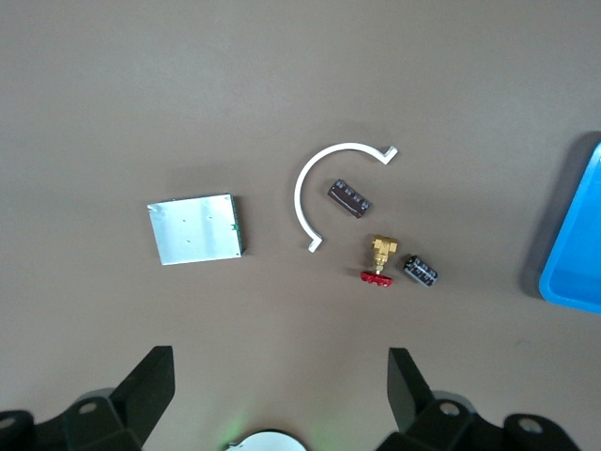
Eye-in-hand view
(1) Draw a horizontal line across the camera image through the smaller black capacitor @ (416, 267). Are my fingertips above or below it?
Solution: Below.
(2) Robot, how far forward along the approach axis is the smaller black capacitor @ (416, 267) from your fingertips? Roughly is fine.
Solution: 40 cm.
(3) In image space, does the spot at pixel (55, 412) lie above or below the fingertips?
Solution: Below.
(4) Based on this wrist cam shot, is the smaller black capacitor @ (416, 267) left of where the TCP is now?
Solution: No.
